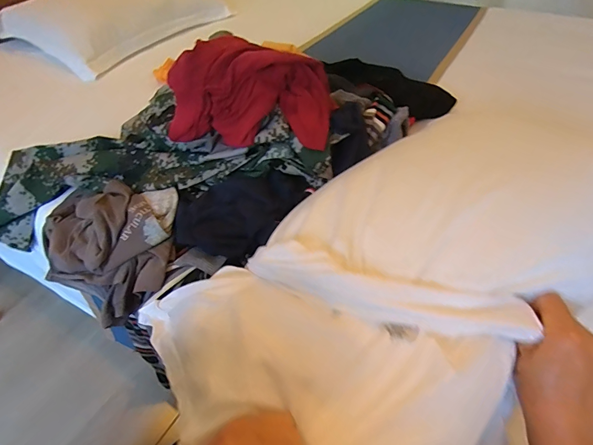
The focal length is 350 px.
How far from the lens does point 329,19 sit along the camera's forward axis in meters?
1.536

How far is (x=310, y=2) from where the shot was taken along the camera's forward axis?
5.171ft

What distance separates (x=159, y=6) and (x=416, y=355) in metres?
1.449

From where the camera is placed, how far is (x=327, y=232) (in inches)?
14.85

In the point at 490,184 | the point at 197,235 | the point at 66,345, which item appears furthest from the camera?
the point at 66,345

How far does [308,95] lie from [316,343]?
1.363ft

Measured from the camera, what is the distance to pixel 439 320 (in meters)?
0.301

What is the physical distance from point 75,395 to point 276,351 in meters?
0.949

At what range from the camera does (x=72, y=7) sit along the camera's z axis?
3.787 feet

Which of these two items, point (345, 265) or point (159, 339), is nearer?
point (345, 265)

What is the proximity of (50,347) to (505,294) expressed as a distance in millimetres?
1227

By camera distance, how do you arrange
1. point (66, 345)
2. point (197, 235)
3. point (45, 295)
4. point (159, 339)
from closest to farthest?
point (159, 339) → point (197, 235) → point (66, 345) → point (45, 295)

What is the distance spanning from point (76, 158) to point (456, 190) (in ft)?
2.192

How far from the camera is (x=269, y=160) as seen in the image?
590mm

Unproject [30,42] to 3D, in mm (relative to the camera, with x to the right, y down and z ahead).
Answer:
(-871, -589, 1147)

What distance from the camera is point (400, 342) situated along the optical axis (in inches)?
11.51

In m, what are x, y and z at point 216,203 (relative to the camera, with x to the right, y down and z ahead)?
(-0.132, -0.031, 0.581)

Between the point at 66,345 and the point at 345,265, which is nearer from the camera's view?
the point at 345,265

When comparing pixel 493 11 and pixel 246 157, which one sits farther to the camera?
pixel 493 11

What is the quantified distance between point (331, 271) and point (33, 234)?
0.696 metres

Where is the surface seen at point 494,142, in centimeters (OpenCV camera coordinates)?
(29.6, -11.9, 52.4)

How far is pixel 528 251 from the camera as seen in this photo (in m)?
0.348

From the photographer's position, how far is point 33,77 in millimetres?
1057
